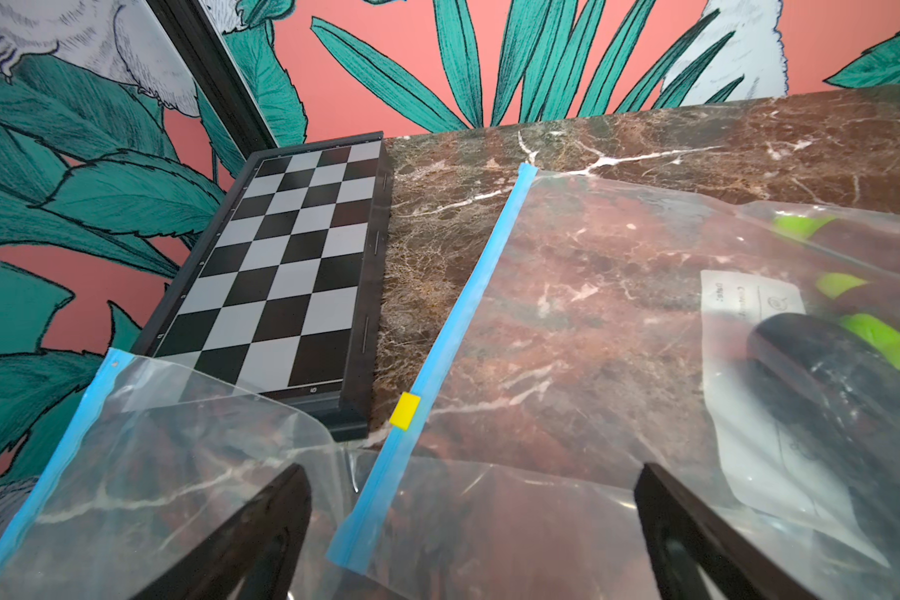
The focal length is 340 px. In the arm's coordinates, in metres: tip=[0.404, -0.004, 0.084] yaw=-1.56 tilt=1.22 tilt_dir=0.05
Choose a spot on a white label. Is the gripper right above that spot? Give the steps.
White label: pixel (781, 482)
Spot straight below the gripper: (490, 531)
Offset right in the picture ≈ 0.126 m
Offset up in the picture ≈ 0.014 m
Picture right, in the arm's axes = (cos(yaw), sin(yaw)) = (cos(-1.56), sin(-1.56)) = (0.011, -1.000)
Picture up, in the arm's axes = (-sin(yaw), cos(yaw)) = (1.000, 0.011)
Move = offset right × picture right + offset up × picture up = 0.126 × (0.011, -1.000) + 0.014 × (1.000, 0.011) = (0.015, -0.126) m
Target = tip + move = (0.404, -0.004) + (0.015, -0.126) = (0.419, -0.130) m
Length of the move = √(0.015² + (-0.126)²) = 0.127 m
Lined up (within 0.02 m)? 0.127 ≥ 0.02, so no
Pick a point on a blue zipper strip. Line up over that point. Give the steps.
Blue zipper strip: pixel (357, 534)
Spot straight below the gripper: (490, 531)
Offset right in the picture ≈ -0.060 m
Offset up in the picture ≈ 0.001 m
Picture right, in the arm's axes = (cos(yaw), sin(yaw)) = (cos(-1.56), sin(-1.56)) = (0.011, -1.000)
Picture up, in the arm's axes = (-sin(yaw), cos(yaw)) = (1.000, 0.011)
Move = offset right × picture right + offset up × picture up = -0.060 × (0.011, -1.000) + 0.001 × (1.000, 0.011) = (0.000, 0.060) m
Target = tip + move = (0.404, -0.004) + (0.000, 0.060) = (0.404, 0.056) m
Length of the move = √(0.000² + 0.060²) = 0.060 m
Already lined up (within 0.02 m)? 0.060 ≥ 0.02, so no
